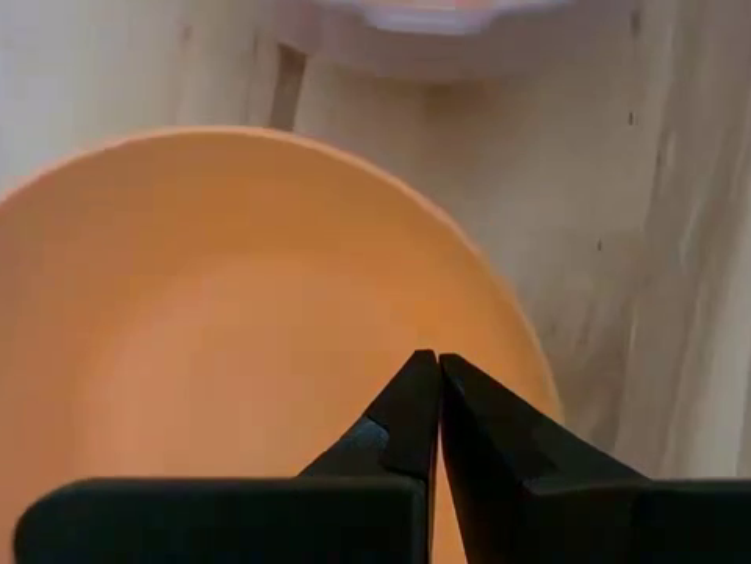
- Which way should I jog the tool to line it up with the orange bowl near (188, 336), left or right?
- left
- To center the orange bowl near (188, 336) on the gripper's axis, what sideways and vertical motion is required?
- 3.2 inches to the left, 0.8 inches down
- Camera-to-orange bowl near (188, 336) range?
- 7.0 inches
